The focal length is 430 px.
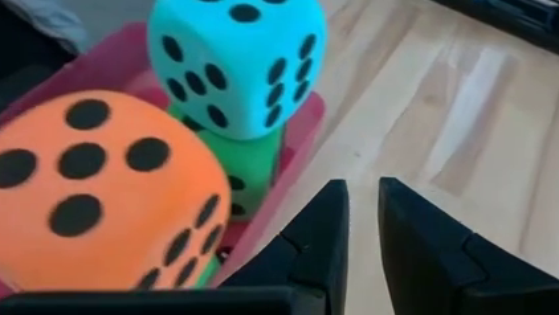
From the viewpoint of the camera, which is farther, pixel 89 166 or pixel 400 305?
pixel 89 166

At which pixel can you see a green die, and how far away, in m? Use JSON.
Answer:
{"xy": [244, 175], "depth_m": 0.282}

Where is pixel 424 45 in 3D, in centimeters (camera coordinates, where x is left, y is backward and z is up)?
(-17.0, -48.3, 13.1)

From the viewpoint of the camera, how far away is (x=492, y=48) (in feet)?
1.607

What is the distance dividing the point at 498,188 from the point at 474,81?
0.464 feet

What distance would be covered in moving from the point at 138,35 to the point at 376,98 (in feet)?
0.745

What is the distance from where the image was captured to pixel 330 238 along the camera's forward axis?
7.3 centimetres

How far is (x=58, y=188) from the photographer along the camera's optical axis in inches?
6.43

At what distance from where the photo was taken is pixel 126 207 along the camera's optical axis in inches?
6.36

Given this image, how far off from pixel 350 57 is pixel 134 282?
35.9 cm

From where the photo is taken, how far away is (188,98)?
26.8 centimetres

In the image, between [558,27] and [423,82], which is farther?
[558,27]

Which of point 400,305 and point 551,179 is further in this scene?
point 551,179

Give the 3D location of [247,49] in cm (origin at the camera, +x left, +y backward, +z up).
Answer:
(1.6, -22.1, 5.5)

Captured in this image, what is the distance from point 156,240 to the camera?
16.6cm

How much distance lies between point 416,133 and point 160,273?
29.4 cm

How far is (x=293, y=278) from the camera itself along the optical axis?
0.062 m

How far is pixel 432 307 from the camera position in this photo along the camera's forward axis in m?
0.067
